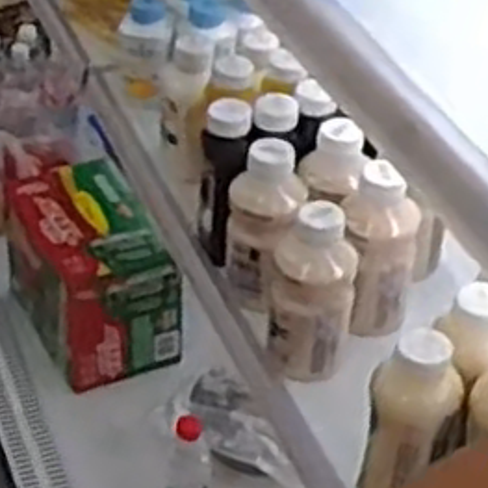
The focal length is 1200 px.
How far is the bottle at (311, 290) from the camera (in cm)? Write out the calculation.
Endpoints: (321, 200), (299, 382)
Actual span ≈ 15.7 cm
Apparent span = √((321 − 299)² + (382 − 200)²) = 183 px
Distance = focal length × actual span / apparent span = 1200 × 15.7 / 183 = 103.0 cm
